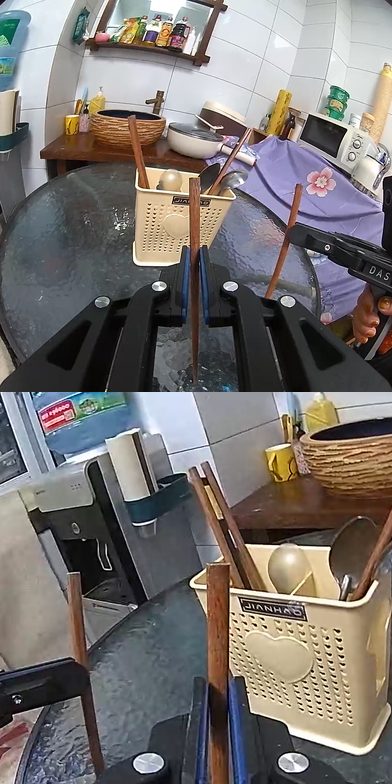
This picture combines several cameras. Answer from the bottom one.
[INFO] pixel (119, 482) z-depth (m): 0.93
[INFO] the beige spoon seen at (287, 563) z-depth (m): 0.30
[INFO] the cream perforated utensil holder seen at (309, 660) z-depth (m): 0.26
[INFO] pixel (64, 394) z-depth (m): 0.88
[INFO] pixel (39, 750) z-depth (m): 0.41
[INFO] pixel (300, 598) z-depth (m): 0.23
